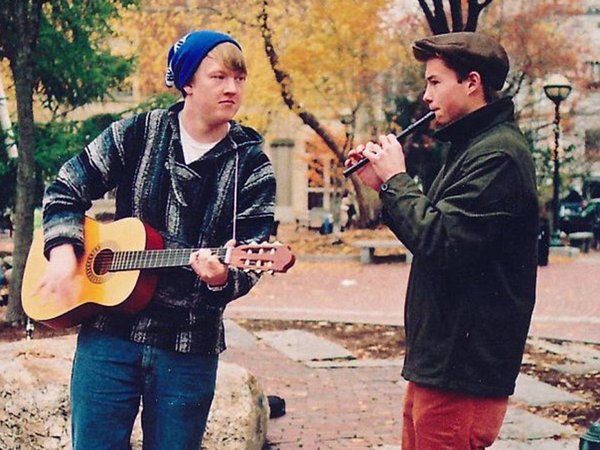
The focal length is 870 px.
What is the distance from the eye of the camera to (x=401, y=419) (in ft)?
19.2

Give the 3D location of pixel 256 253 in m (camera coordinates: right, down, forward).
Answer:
(-0.13, 0.08, 2.56)

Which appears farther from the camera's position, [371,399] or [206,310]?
[371,399]

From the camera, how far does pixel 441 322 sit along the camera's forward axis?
2621 mm

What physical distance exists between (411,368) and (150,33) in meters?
17.3

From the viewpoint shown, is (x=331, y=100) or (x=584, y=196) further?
(x=584, y=196)

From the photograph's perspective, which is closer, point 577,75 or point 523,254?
point 523,254

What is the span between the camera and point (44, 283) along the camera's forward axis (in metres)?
2.65

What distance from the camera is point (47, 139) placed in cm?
1069

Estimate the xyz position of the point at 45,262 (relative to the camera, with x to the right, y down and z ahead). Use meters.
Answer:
(-0.85, 0.13, 2.91)

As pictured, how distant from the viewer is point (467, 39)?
2.66 metres

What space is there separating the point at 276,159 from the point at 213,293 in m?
36.3

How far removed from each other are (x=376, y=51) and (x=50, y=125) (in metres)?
12.3

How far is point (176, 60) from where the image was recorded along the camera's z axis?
2.72m

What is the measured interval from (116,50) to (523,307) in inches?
799

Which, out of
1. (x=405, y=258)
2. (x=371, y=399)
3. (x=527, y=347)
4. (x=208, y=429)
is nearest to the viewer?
(x=208, y=429)

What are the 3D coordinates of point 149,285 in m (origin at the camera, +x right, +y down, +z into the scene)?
(-0.46, 0.18, 2.67)

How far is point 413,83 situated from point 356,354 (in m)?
19.1

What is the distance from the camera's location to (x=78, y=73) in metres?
11.1

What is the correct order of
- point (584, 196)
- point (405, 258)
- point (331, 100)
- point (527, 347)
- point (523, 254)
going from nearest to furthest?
point (523, 254) → point (527, 347) → point (405, 258) → point (331, 100) → point (584, 196)

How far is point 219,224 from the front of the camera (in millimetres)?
2744

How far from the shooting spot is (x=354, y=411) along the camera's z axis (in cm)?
612

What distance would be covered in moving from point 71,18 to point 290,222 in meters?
27.7
